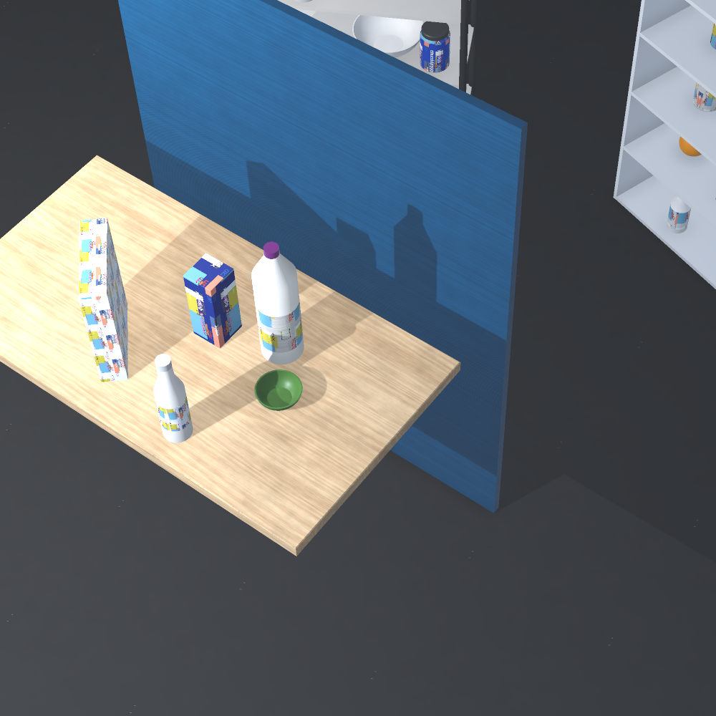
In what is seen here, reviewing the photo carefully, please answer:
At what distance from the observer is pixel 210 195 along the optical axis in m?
3.728

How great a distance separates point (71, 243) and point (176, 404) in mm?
605

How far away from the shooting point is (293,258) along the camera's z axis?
12.067 feet

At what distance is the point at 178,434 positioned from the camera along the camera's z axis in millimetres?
3092

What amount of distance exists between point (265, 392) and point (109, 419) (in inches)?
12.37

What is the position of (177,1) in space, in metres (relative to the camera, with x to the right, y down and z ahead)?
(-0.371, -0.735, 3.264)

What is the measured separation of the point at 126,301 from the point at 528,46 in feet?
6.811

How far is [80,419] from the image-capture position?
411.6cm

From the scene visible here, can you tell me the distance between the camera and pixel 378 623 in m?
3.736

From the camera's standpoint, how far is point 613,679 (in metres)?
3.632

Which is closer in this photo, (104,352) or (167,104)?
(104,352)

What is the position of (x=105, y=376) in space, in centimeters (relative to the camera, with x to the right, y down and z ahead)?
(-50.8, 3.7, 319.2)

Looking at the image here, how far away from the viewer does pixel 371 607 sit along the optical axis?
3.763 metres

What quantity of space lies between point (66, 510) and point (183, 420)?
100.1cm

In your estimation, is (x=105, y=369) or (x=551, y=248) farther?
(x=551, y=248)

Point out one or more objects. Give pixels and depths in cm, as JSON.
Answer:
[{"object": "bowl", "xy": [278, 389], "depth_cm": 317.7}]

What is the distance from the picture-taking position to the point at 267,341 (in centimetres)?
317.2

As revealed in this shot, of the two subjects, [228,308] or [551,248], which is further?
[551,248]
